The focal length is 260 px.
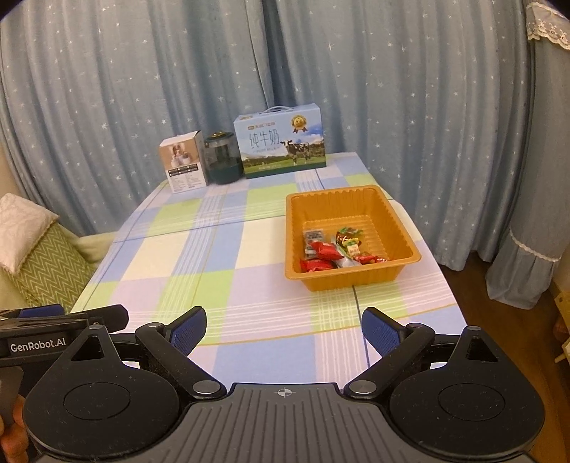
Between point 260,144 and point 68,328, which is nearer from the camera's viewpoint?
point 68,328

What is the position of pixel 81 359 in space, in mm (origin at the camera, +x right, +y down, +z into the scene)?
(-65, 36, 61)

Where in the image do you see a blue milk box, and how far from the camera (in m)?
[281, 144], 0.815 m

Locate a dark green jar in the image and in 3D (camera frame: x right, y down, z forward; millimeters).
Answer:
(221, 157), at (-209, -297, 840)

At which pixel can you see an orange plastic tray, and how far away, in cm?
[303,210], 61.1 cm

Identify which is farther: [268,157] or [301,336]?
[268,157]

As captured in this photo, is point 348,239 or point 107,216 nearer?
point 348,239

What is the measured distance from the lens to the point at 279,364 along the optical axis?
1.155 feet

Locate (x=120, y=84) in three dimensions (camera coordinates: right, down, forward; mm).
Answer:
(-687, -682, 811)

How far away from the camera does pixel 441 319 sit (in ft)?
1.16

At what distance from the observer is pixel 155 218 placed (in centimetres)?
77.0

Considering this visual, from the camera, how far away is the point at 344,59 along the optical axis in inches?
31.42

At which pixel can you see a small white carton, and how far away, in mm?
[183,165], 840 mm

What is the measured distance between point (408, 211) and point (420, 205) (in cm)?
7.9

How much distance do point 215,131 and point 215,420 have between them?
115.0cm

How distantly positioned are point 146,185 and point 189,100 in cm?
45.9

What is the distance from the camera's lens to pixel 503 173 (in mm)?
1000

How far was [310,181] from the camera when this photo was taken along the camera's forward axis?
0.79 m

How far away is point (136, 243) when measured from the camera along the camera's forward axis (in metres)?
0.67

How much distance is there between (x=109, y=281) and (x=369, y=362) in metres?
0.60

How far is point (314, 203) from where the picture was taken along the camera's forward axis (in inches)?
23.73
